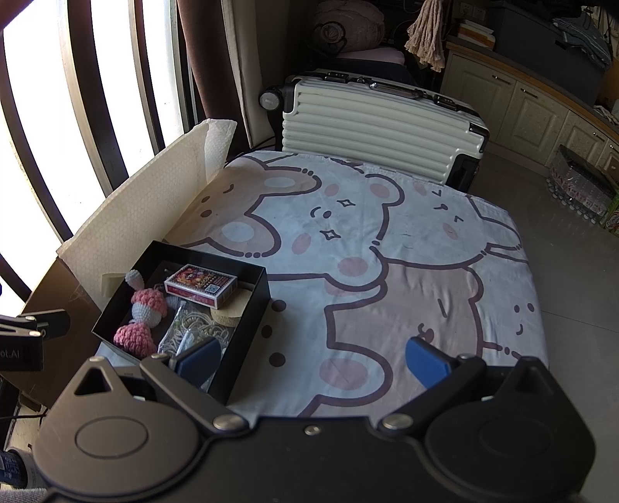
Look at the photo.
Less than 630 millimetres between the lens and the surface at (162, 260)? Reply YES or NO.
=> YES
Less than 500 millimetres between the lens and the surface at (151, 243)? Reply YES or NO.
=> YES
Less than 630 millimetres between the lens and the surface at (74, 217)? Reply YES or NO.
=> YES
